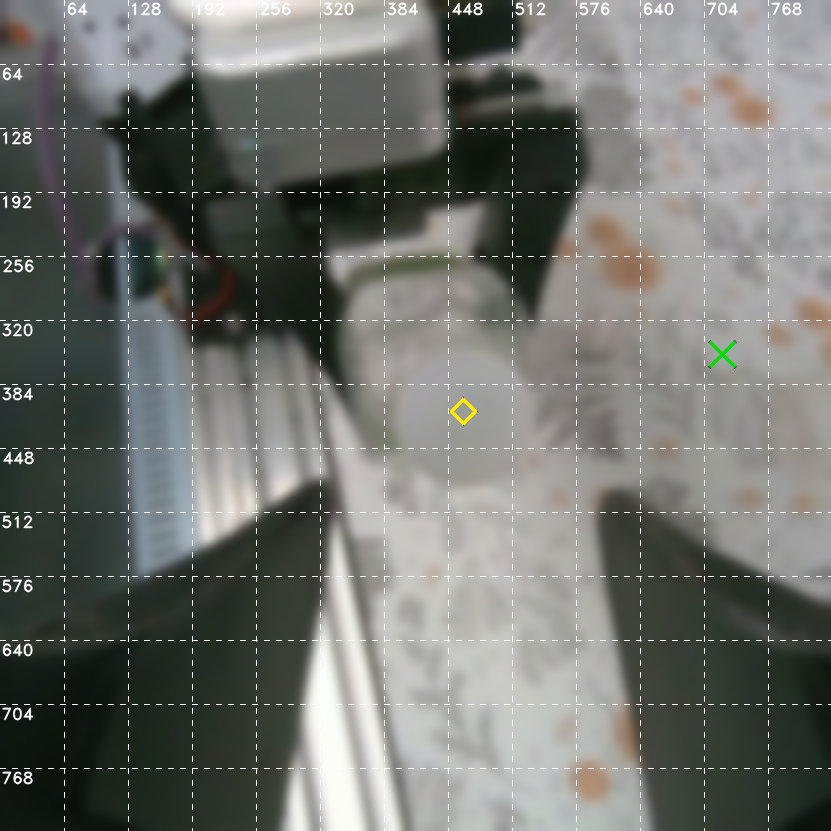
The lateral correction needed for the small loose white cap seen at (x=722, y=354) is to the right.
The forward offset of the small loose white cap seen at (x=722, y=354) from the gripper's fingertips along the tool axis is 11 in.
